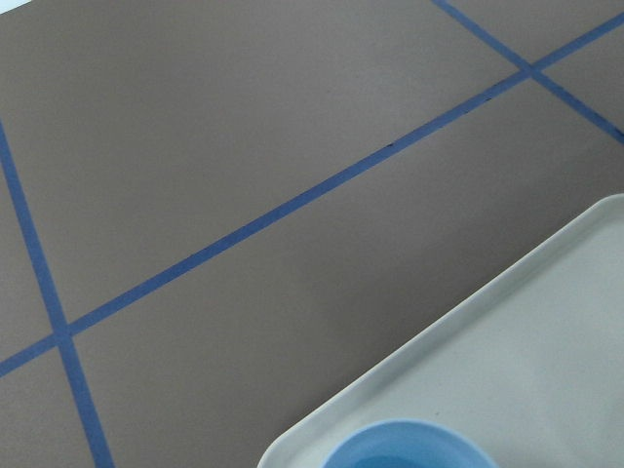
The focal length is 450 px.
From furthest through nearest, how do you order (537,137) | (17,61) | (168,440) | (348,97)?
(17,61) → (348,97) → (537,137) → (168,440)

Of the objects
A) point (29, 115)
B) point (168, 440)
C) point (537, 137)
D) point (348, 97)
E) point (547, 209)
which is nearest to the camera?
point (168, 440)

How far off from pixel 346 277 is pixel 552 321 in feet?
0.406

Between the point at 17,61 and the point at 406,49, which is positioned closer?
the point at 406,49

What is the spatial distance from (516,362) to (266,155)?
223 mm

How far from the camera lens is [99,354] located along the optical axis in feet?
0.945

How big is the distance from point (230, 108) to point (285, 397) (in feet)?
0.780

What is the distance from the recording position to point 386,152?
0.339 metres

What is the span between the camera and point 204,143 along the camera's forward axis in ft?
1.194

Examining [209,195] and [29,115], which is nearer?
[209,195]

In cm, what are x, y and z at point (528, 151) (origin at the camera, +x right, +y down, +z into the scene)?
(15.5, -6.1, 32.6)

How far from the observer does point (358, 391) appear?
25.1 cm

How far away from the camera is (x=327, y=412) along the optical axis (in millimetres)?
246

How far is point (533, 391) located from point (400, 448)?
89 millimetres

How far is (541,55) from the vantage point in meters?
0.369

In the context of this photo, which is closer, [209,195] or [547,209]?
[547,209]

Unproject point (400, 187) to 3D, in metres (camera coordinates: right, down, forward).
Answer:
(0.062, -0.035, 0.323)

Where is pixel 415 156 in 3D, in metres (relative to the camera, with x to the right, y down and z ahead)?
(0.076, -0.059, 0.334)

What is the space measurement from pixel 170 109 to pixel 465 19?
0.271 metres

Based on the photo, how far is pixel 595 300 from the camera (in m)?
0.267

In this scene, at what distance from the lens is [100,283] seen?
1.026ft

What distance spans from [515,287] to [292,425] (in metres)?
0.155

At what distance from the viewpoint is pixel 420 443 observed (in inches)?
7.90
